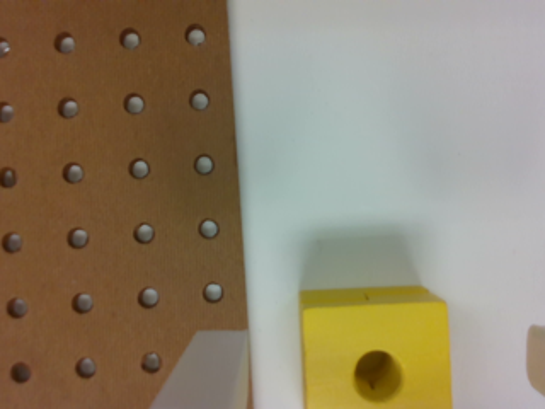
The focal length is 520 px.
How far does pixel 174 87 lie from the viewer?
0.205 metres

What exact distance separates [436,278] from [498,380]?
1.86 inches

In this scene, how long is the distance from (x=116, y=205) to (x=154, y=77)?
5.2cm

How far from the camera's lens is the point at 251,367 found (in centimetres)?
20.9

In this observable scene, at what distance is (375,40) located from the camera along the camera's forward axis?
208 mm

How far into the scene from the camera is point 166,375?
20.5 centimetres

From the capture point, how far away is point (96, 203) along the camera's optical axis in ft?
0.671

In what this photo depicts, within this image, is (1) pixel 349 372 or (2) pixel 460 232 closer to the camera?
(1) pixel 349 372

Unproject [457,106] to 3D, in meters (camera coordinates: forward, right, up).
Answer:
(0.208, 0.073, 0.038)

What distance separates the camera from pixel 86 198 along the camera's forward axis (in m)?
0.204

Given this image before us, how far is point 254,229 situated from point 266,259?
1.3cm

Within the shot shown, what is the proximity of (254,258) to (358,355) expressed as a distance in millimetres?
55

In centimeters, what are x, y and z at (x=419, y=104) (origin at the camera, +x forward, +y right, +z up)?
(20.8, 5.8, 3.9)

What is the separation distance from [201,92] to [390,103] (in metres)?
0.075

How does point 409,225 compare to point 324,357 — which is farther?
point 409,225

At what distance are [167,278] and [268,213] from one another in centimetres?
4.7

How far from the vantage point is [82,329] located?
20.4 cm

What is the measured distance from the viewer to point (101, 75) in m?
0.204

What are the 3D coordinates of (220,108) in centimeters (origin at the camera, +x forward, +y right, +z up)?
(20.5, -2.1, 3.7)

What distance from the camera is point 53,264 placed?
0.671 feet

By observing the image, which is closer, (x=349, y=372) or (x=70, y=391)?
(x=349, y=372)
